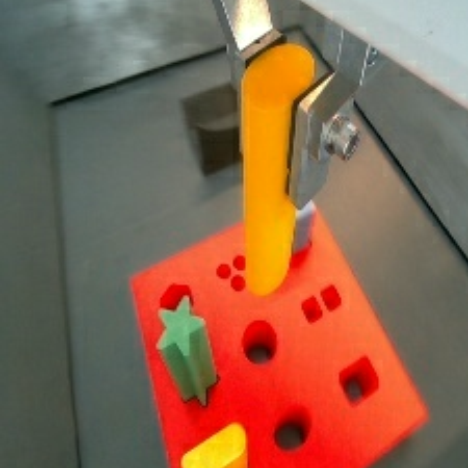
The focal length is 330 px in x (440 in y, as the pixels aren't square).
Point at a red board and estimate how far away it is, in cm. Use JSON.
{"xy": [325, 342], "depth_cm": 33.5}
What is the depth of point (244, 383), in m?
0.316
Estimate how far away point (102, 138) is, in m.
0.534
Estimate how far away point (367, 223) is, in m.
0.466
